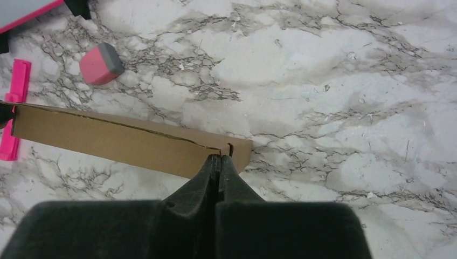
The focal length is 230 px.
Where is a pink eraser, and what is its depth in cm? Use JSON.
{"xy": [100, 64], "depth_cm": 31.0}
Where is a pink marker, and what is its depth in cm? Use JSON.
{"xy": [16, 95], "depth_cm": 35.5}
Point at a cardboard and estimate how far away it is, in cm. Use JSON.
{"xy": [167, 148], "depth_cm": 16.8}
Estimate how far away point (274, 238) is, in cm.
3.0
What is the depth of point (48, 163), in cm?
35.9
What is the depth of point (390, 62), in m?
0.259
